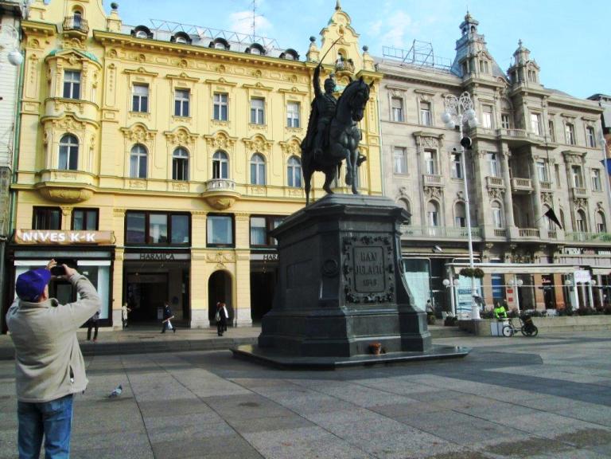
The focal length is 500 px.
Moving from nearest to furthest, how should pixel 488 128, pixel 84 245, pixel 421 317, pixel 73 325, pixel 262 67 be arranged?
pixel 73 325, pixel 421 317, pixel 84 245, pixel 262 67, pixel 488 128

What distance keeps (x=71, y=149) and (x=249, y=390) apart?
26.0m

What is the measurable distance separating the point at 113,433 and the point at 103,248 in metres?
25.2

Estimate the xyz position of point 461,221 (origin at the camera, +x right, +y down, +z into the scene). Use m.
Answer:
(12.62, -0.68, 40.59)

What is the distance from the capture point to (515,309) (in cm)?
2730

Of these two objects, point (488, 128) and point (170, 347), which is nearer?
point (170, 347)

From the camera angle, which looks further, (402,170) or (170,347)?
(402,170)

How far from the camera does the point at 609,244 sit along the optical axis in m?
44.8

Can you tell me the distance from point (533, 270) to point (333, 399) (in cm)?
2543

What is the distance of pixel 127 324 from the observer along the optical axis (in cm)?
3216

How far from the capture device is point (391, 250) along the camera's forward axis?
11.5 meters

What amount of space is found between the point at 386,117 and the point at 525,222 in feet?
51.4

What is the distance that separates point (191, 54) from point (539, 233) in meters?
30.6

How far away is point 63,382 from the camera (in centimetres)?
361

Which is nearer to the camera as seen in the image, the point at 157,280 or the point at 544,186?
the point at 157,280

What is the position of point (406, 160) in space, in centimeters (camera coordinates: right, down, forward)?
(802, -544, 3956)

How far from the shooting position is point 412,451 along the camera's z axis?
180 inches

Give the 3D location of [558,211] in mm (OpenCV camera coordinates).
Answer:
(22210, -1569, 43844)

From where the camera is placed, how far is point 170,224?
31.4 metres

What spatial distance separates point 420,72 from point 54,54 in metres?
27.1

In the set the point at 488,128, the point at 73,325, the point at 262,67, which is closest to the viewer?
the point at 73,325

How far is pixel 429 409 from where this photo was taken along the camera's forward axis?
20.2 ft

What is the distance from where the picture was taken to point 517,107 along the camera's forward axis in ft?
145
